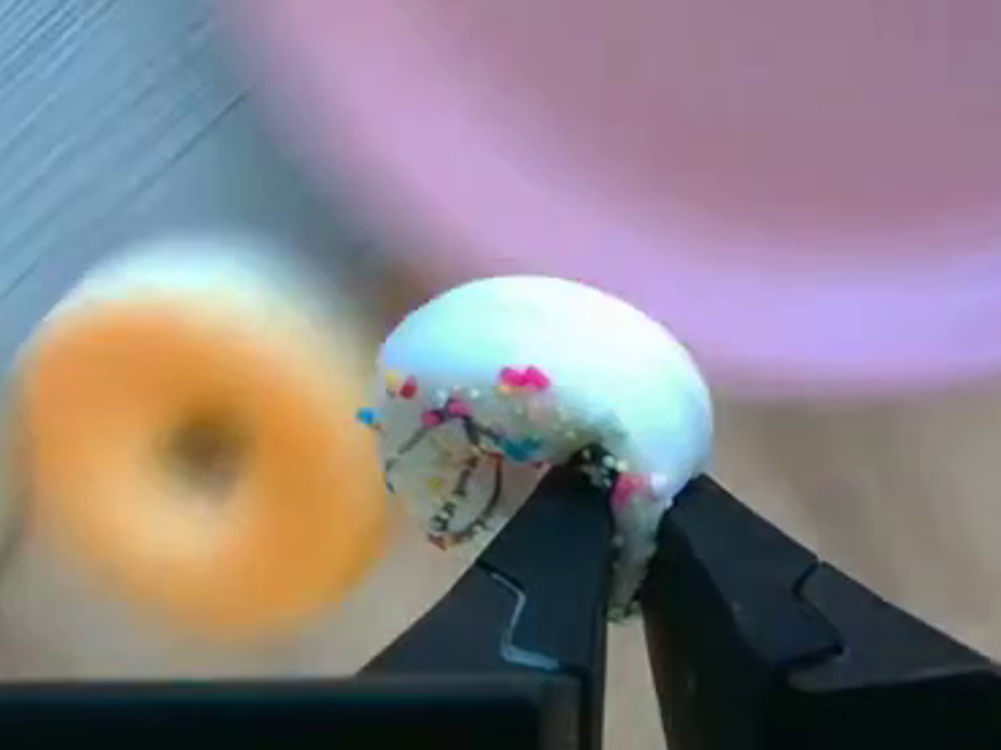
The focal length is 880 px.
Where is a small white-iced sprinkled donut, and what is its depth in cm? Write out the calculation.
Location: (532, 370)
Endpoints: (378, 366), (693, 479)
Span in the image = √((693 - 378)² + (479 - 366)²) = 335 px
True span ≈ 3.8 cm
Depth = focal length × true span / span in the image = 880 × 3.8 / 335 = 10.0 cm
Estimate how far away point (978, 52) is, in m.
0.145
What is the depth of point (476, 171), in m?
0.167
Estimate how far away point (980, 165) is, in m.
0.152
